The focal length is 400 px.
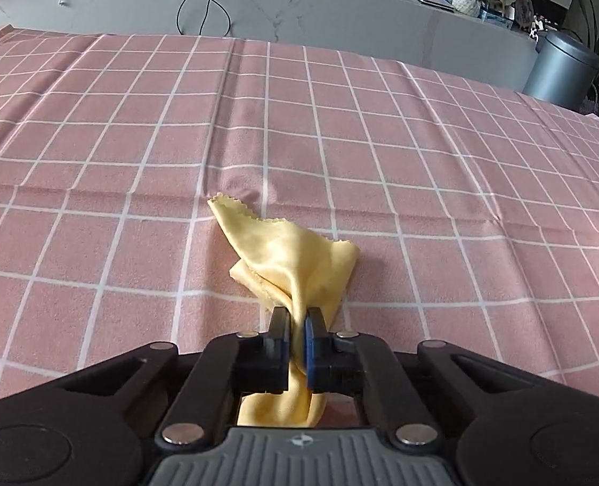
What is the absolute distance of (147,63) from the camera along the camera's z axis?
327 mm

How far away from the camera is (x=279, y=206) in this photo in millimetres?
221

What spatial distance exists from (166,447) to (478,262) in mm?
205

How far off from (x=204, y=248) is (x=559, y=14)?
1994 mm

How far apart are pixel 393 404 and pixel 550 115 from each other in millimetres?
489

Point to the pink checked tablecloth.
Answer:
[87, 198]

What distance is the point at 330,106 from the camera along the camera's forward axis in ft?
1.025

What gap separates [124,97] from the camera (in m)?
0.281

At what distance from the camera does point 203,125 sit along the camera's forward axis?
267mm

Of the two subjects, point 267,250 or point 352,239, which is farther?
point 352,239

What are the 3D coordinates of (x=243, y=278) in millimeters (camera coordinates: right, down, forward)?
(-24, 15, 170)

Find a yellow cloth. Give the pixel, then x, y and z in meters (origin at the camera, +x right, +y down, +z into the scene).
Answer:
[294,262], at (-0.002, 0.008, 0.154)

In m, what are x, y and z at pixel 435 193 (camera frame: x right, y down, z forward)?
(0.092, -0.033, 0.255)

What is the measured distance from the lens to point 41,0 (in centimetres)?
104.5

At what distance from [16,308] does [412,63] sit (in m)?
1.486

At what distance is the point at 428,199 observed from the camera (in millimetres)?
249

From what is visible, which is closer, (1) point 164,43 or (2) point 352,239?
(2) point 352,239

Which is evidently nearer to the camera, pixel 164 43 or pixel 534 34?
pixel 164 43

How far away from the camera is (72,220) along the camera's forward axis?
0.191 metres
